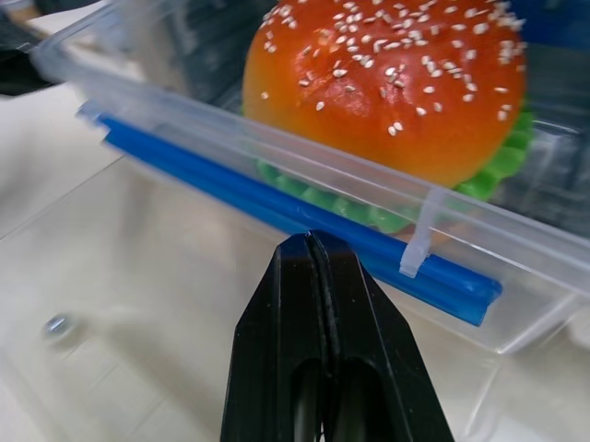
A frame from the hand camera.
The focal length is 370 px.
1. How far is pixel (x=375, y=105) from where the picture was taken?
11.9 centimeters
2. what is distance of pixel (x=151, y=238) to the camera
21.8 centimeters
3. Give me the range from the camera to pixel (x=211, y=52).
22.9 centimeters
